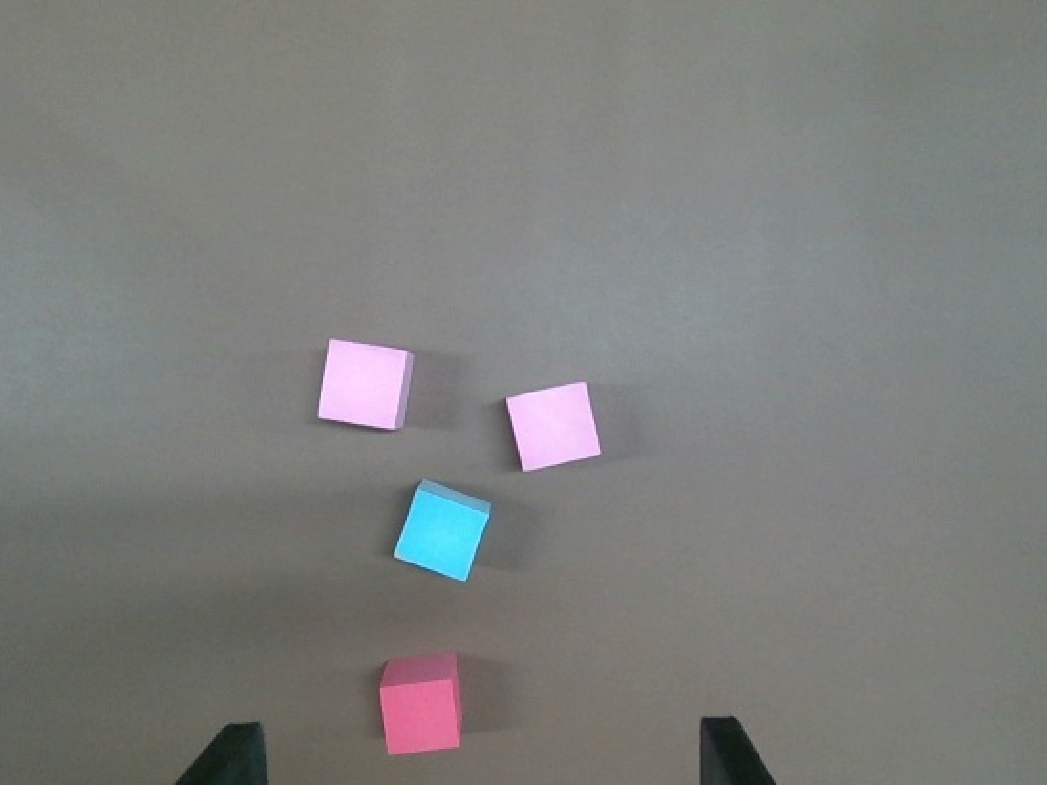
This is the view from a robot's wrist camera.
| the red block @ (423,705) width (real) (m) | 0.066 |
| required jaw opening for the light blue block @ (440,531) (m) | 0.063 |
